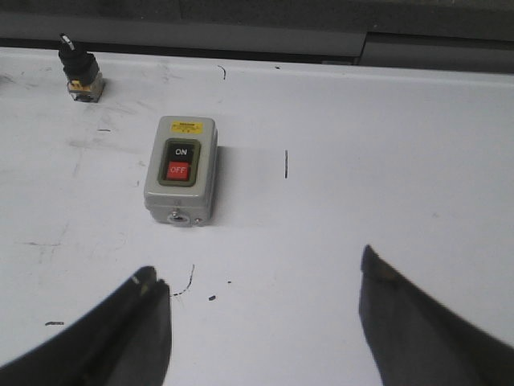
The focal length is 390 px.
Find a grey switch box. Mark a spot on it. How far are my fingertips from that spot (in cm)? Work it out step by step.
Where the fingertips would meet: at (264, 292), depth ≈ 11.7 cm
Grey switch box: at (179, 185), depth ≈ 34.3 cm
Forward = object depth − fingertip depth = 34.3 − 11.7 = 22.6 cm
Right of the fingertips ≈ -6.8 cm
Down from the fingertips ≈ -3.0 cm
Total distance = √(forward² + right² + down²) = √(22.6² + (-6.8)² + (-3.0)²) = 23.8 cm
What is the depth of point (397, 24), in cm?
45.5
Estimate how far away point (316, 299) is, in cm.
34.5
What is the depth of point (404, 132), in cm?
45.5
